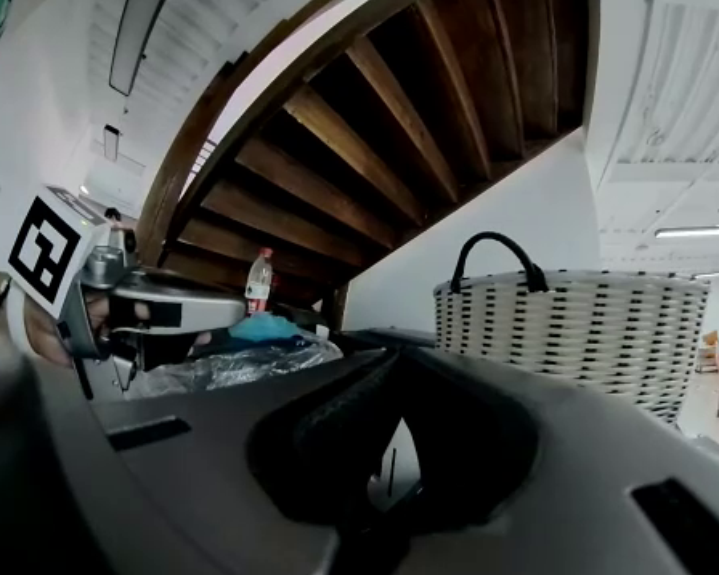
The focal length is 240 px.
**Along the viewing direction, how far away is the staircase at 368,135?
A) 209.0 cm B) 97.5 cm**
B) 97.5 cm

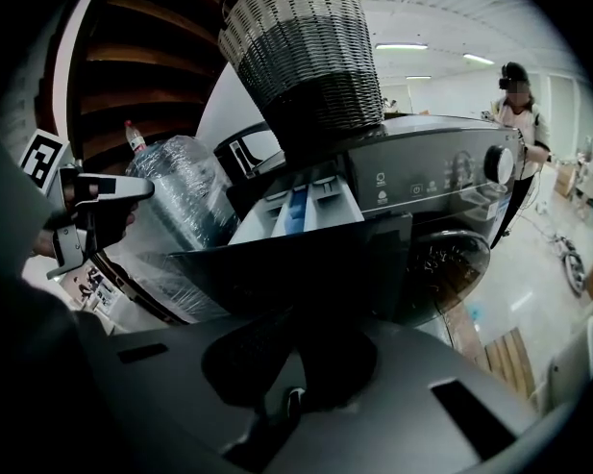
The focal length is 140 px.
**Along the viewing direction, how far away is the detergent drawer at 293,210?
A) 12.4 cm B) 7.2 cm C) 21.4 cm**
C) 21.4 cm

